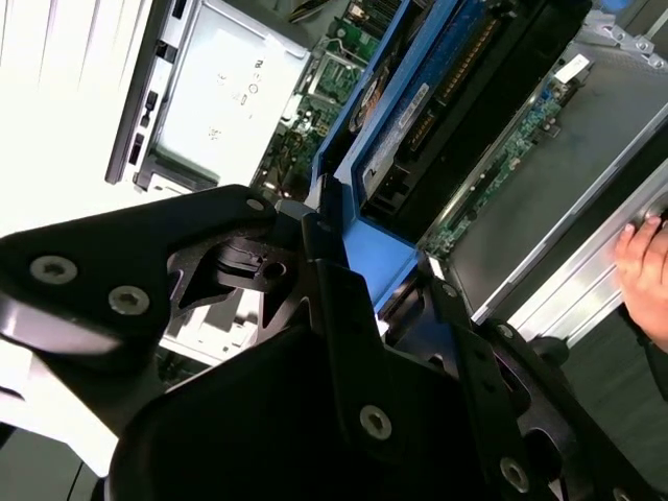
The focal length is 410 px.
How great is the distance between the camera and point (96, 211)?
1.716ft

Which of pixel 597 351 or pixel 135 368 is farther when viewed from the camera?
pixel 597 351

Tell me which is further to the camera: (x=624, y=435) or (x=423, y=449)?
(x=624, y=435)

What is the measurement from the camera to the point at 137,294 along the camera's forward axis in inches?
2.72

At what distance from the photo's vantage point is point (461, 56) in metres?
0.119

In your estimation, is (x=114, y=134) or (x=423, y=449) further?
(x=114, y=134)

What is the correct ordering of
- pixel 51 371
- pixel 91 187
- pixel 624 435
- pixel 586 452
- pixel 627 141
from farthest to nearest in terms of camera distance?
pixel 624 435 → pixel 91 187 → pixel 627 141 → pixel 586 452 → pixel 51 371

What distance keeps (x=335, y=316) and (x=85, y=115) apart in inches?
19.68

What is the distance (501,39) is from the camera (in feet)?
0.375

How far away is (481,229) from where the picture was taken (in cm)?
47.5

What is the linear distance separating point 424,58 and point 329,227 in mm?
70

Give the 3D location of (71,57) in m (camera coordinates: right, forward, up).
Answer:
(-0.277, 0.433, 0.202)

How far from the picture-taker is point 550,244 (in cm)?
33.8

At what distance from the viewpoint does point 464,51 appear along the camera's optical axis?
0.119 m

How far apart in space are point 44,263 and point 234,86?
25.6 centimetres

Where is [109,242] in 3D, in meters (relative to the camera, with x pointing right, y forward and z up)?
(-0.041, 0.076, 0.001)

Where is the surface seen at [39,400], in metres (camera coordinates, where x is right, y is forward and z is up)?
(-0.048, 0.067, -0.025)

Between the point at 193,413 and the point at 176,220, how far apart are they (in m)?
0.044

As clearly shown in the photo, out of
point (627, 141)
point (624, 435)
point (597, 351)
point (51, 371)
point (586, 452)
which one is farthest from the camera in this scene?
point (624, 435)

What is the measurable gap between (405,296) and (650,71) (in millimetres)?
333

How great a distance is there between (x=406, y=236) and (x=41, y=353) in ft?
0.347

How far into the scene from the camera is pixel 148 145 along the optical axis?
0.307m

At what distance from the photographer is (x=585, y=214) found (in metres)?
0.322
